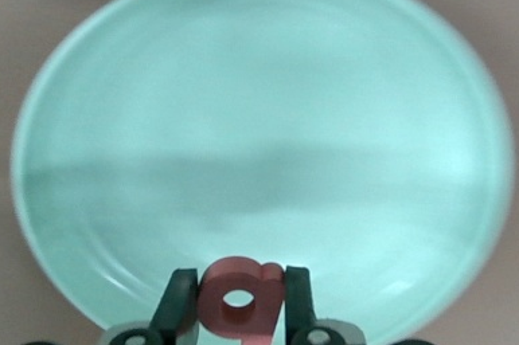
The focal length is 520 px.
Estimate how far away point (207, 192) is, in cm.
23.4
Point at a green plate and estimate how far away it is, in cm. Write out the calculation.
Pixel: (265, 109)
Edges: (17, 129), (513, 168)
Apparent size = sqrt((513 - 17)**2 + (168 - 129)**2) = 498 px
Actual size ~ 19.5 cm
Depth = focal length * actual size / apparent size = 520 * 19.5 / 498 = 20.4 cm
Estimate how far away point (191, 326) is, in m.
0.15
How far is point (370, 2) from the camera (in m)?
0.19
